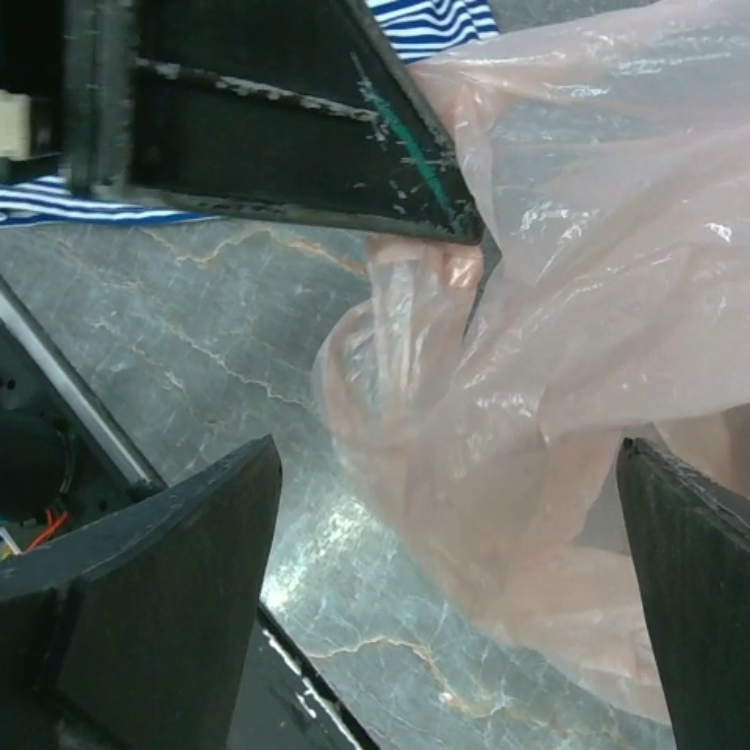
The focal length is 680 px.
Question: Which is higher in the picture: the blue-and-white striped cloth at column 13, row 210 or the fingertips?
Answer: The blue-and-white striped cloth at column 13, row 210

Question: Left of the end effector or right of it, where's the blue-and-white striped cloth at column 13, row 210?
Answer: Left

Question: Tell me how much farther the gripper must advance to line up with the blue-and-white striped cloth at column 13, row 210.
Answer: 10.8 in

